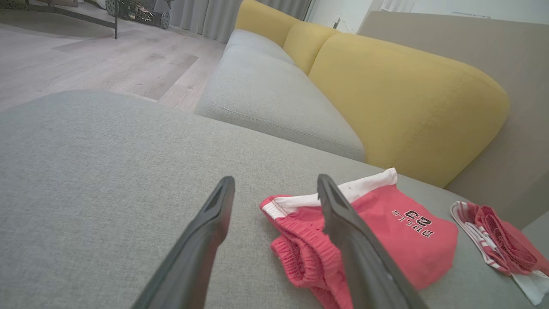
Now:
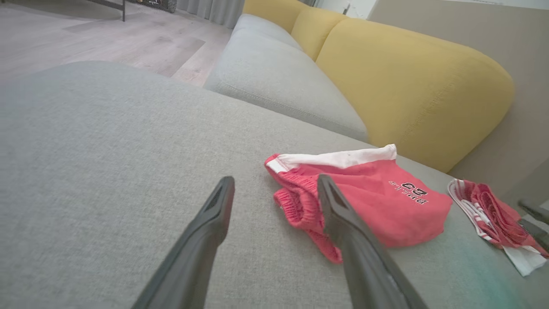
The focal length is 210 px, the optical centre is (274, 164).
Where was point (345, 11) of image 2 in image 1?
[335, 25]
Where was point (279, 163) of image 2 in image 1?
[276, 206]
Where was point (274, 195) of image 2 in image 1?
[272, 245]
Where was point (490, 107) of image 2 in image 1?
[486, 122]
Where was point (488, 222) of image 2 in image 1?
[494, 247]
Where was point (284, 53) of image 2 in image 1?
[277, 69]
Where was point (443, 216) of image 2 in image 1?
[451, 252]
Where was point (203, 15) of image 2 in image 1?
[196, 31]
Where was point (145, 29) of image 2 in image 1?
[138, 47]
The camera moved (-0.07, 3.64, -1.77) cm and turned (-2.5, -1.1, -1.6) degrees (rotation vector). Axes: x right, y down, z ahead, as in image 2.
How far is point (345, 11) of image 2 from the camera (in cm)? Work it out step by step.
Match in image 1: (335, 25)
Lens distortion: small
Without the rotation = (335, 25) rotated by (2.5, 1.1, 1.6) degrees = (345, 12)
Disparity in y = 12 - 11 = 1 px, too small to triangulate
Estimated depth ≈ 199.0 cm
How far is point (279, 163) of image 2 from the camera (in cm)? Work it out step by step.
Match in image 1: (276, 206)
Lens distortion: small
Without the rotation = (276, 206) rotated by (2.5, 1.1, 1.6) degrees = (279, 197)
Disparity in y = 197 - 163 = 34 px
Pixels from centre = 197 - 164 = 33 px
Depth = (focal length * move down - pixels from centre * move ahead) / disparity = (210 * 3.64 - 33 * (-1.77)) / 34 = (764.4 - (-58.41)) / 34 = 822.81 / 34 = 24.2 cm
